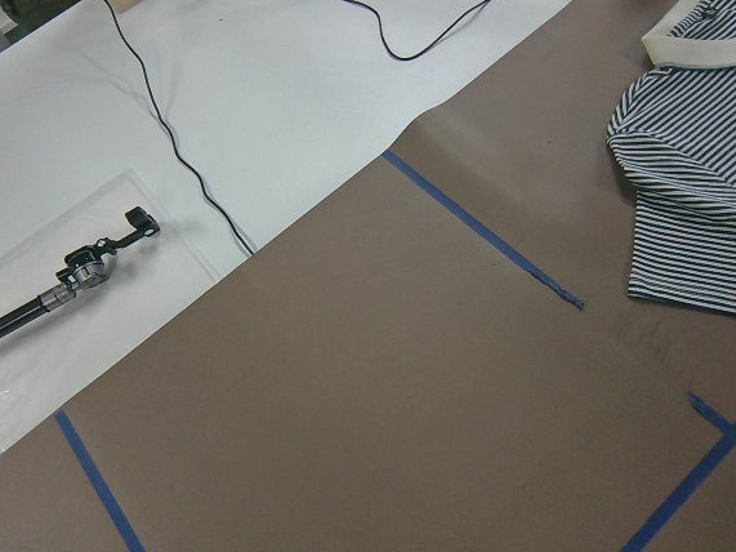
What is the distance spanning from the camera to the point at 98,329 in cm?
69.8

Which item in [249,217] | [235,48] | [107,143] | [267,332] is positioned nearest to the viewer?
[267,332]

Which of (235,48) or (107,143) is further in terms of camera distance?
(235,48)

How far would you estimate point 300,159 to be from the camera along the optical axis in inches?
30.56

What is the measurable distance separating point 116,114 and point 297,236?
0.440 m

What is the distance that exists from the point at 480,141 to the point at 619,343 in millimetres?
245

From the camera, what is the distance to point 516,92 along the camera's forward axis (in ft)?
2.098

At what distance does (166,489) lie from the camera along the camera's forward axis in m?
0.498

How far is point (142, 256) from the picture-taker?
739 millimetres

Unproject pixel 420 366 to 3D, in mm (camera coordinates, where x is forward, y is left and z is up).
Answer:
(515, -45, -78)

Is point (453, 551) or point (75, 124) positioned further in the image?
point (75, 124)

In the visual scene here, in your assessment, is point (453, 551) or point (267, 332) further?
point (267, 332)

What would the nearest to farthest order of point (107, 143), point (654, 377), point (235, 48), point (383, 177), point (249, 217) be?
1. point (654, 377)
2. point (383, 177)
3. point (249, 217)
4. point (107, 143)
5. point (235, 48)

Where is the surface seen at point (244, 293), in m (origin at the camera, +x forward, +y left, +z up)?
(0.573, 0.119, -0.017)

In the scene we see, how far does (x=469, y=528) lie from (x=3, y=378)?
552 mm

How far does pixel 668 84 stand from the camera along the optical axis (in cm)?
61.3

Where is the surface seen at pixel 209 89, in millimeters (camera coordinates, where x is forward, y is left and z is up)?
(858, 227, 267)

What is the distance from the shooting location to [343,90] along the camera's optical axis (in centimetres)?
82.2

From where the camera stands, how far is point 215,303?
1.880 feet

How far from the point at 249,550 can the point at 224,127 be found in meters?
0.558

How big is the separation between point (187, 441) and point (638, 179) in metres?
0.465

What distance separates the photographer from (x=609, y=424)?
0.471 metres

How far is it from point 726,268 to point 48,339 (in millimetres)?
712
